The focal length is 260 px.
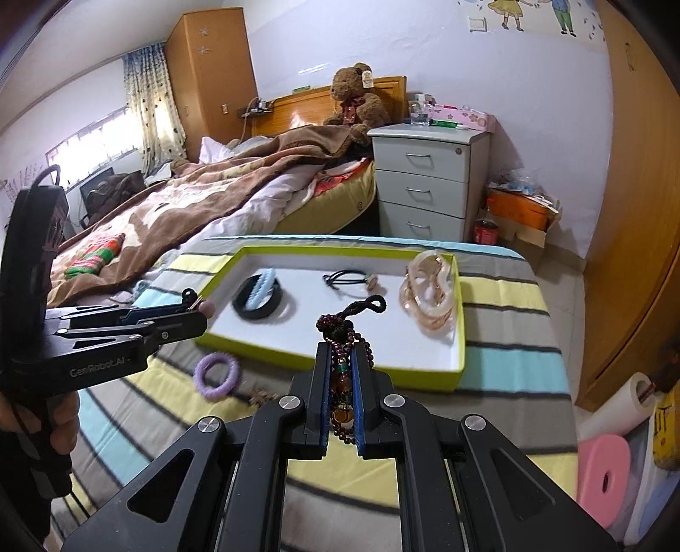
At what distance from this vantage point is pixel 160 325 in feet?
0.47

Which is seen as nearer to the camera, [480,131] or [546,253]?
[480,131]

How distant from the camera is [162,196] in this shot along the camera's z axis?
3.867 ft

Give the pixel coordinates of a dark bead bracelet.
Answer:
(341, 340)

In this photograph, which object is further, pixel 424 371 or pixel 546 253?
pixel 546 253

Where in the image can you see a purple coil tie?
[217, 374]

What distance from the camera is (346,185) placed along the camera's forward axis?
964 mm

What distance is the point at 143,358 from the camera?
4.04 inches

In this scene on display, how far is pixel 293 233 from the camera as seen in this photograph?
0.86 meters

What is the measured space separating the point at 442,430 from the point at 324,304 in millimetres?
225

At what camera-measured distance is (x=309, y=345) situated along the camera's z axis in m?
0.24

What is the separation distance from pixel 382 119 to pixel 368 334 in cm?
112.2

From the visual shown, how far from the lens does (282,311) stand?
28.2 cm

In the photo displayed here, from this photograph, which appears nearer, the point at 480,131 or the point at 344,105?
the point at 480,131

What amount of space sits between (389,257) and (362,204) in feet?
2.60

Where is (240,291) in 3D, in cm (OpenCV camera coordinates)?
(-11.5, 0.7, 29.2)

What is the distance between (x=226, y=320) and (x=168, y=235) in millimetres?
545

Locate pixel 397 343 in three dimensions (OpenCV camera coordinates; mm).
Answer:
(54, 53, 231)

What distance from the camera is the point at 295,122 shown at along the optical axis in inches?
63.91
